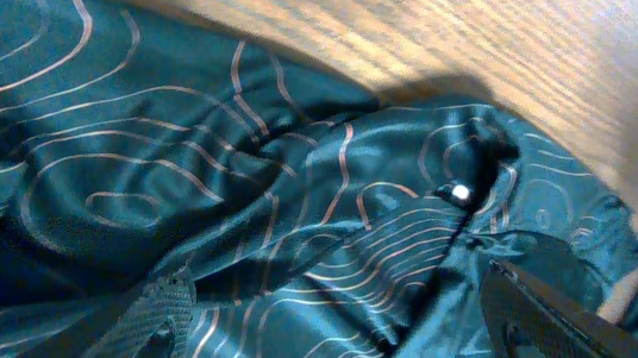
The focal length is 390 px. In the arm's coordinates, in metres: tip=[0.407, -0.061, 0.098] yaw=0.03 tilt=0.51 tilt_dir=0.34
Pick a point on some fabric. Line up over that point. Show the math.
Fabric: at (162, 149)
Going straight down, the gripper lands at: (238, 160)
Error right in the image: about -0.031 m
Error up in the image: about 0.009 m
Image right, in the arm's axes = (cos(yaw), sin(yaw)) = (cos(0.03), sin(0.03)) = (1.000, 0.030)
Image up, in the arm's axes = (-sin(yaw), cos(yaw)) = (-0.030, 1.000)
Move = error right * image right + error up * image up = -0.031 * (1.000, 0.030) + 0.009 * (-0.030, 1.000) = (-0.031, 0.008) m
Goal = tip + move = (0.407, -0.061) + (-0.031, 0.008) = (0.376, -0.053) m
Distance to move = sqrt((-0.031)^2 + 0.008^2) = 0.032 m
Lined up before moving (within 0.02 m)? 0.032 >= 0.02, so no
